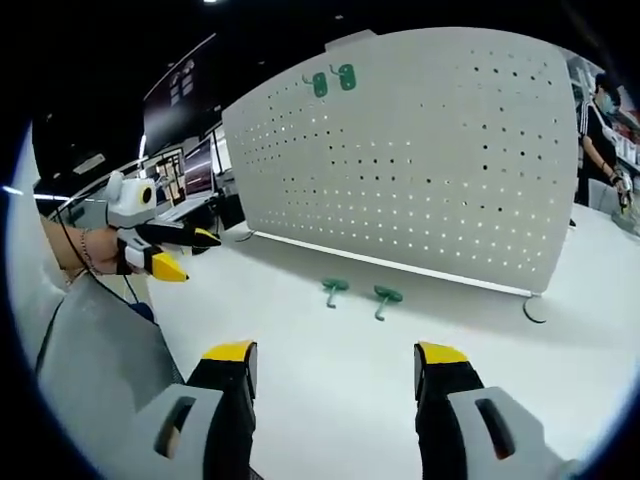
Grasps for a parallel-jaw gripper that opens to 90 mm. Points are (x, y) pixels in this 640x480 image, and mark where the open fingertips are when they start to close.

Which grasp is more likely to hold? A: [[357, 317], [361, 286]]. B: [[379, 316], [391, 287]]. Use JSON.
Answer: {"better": "B", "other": "misses"}

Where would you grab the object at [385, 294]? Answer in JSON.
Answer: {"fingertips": [[386, 285], [389, 316]]}

